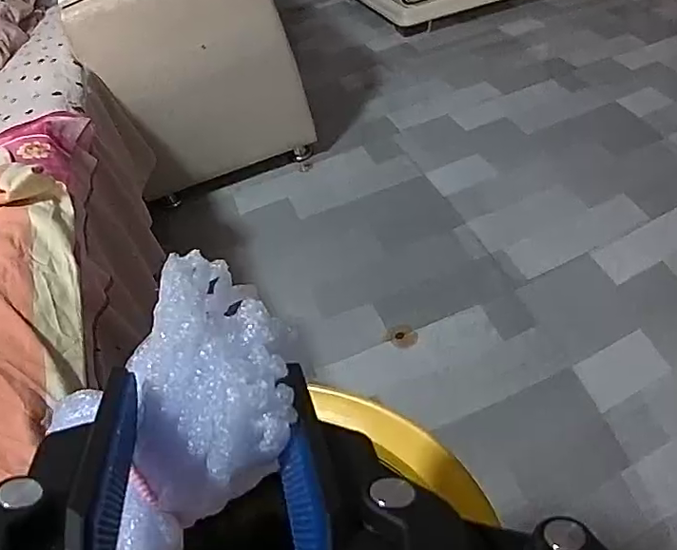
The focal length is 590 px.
Q1. Find the depth of the surface at (632, 429). Answer in meters.
A1. 0.80 metres

Q2. Depth-wise, which is further back, the surface at (364, 39) or the surface at (640, 307)?
A2. the surface at (364, 39)

Q3. From where this photo was taken, how far away is the surface at (345, 150)? Answer in meters.
A3. 1.46 metres

Q4. how far between the surface at (364, 39) and the surface at (296, 316)
Answer in meters.
A4. 1.23 metres

Q5. Need to know how much deeper the surface at (447, 5) is than the surface at (283, 142). Answer in meters.
A5. 0.39 metres

